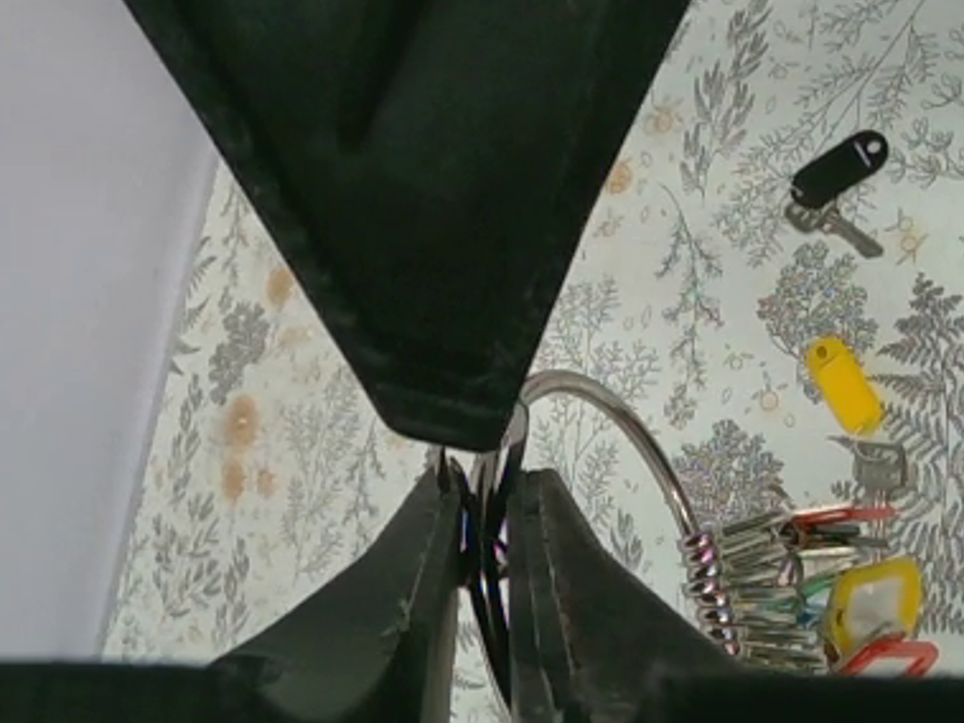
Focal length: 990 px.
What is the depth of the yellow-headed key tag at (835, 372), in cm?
45.8
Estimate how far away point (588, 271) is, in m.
0.550
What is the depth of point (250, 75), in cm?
8.7
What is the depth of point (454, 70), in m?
0.088
